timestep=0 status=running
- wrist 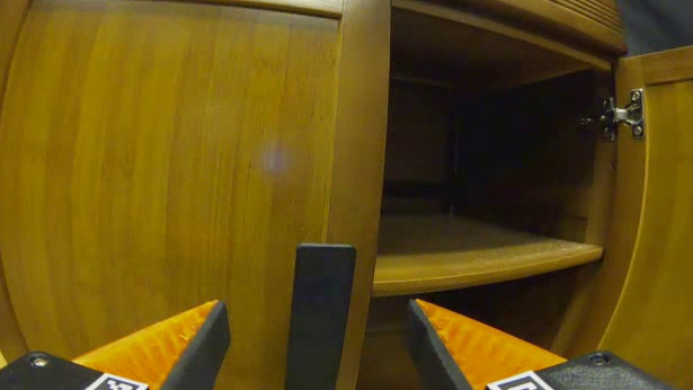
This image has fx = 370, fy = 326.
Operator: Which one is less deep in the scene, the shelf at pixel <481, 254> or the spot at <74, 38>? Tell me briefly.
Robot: The closer one is the spot at <74, 38>.
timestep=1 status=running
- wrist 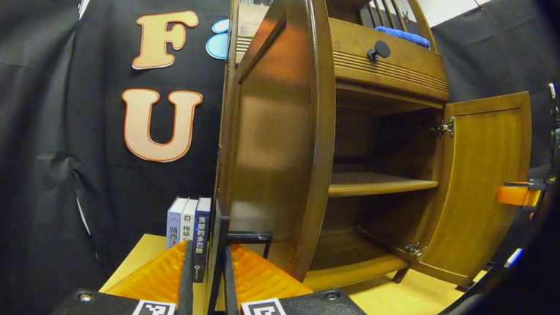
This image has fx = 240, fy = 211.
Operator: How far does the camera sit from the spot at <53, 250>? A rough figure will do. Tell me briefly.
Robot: Maybe 51 cm.
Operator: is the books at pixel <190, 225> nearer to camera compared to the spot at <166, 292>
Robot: No
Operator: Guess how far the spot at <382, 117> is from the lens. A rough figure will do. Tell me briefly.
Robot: The camera is 79 cm from the spot at <382, 117>.
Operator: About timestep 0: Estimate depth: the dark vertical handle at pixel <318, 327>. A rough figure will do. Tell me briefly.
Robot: Depth: 21 cm.
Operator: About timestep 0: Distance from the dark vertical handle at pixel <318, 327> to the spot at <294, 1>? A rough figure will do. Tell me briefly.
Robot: It comes to 22 cm.
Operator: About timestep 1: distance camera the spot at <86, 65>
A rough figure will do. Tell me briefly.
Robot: 64 cm.
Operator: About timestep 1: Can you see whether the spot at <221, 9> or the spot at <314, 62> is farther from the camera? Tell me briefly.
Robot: The spot at <221, 9> is the more distant one.
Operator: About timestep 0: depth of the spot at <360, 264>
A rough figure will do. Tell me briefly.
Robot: 22 cm or so.
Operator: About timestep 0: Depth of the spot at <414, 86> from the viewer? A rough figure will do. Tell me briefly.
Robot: The spot at <414, 86> sits about 55 cm away.
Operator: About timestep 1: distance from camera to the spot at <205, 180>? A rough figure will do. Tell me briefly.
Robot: The camera is 87 cm from the spot at <205, 180>.
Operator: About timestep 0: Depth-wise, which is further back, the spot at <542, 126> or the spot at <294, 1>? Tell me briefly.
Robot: That's the spot at <542, 126>.
